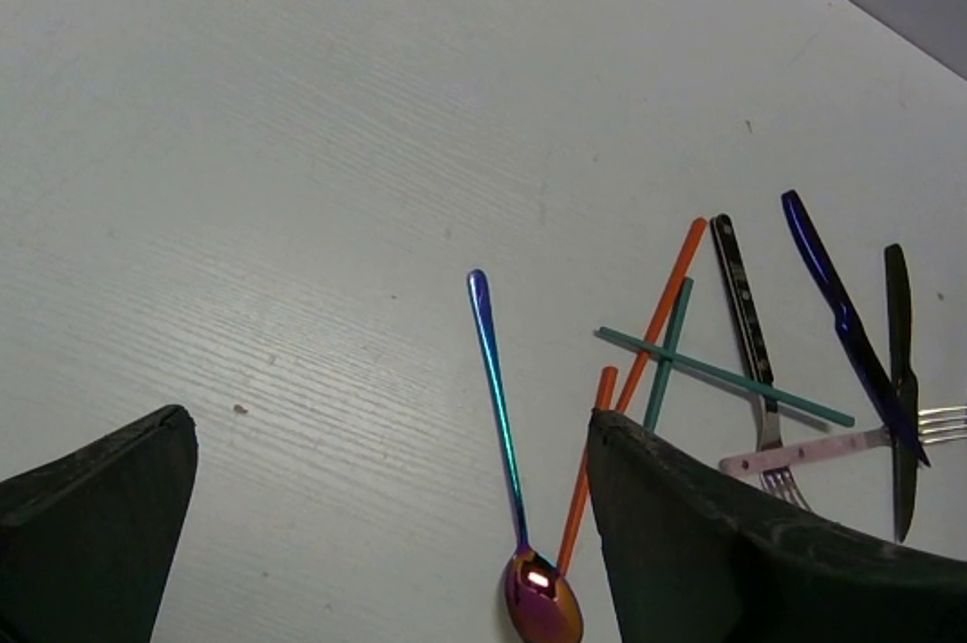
What lateral offset do the fingertips have to make up to be aligned with the orange chopstick at 698,228? Answer: right: 191 mm
How far must the end effector move forward until its tips are level with the orange chopstick at 698,228? Answer: 273 mm
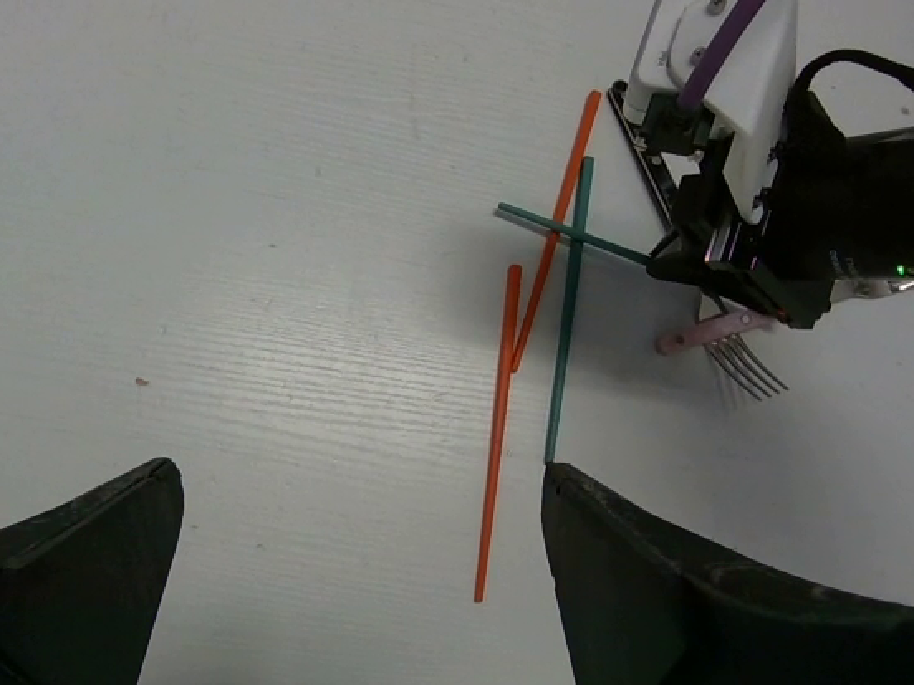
What lateral offset do the fingertips have to make up to be aligned with the orange chopstick at 572,172? Answer: right: 117 mm
How far must the end effector move forward until its tips are level with the orange chopstick at 572,172? Answer: 271 mm
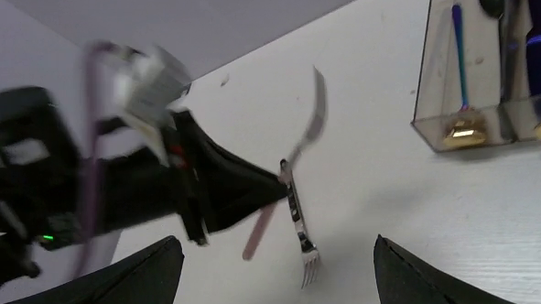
What lateral offset do the fingertips have to make up to be aligned with the silver fork at 309,254? Answer: right: 26 mm
How far must the end effector move forward until its tips are level with the silver fork at 309,254? Answer: 159 mm
